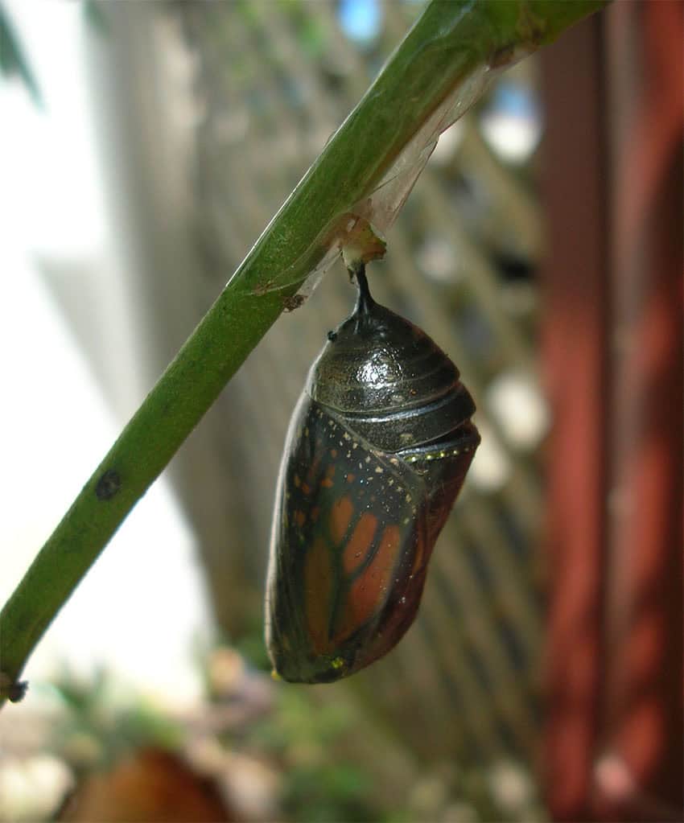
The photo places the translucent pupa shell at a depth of 87 mm.
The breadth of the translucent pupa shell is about 11 mm.
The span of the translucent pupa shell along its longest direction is 25 mm.
